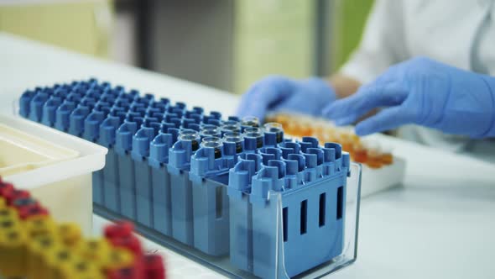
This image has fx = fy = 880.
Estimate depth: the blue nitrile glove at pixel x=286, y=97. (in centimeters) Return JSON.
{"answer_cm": 132.3}
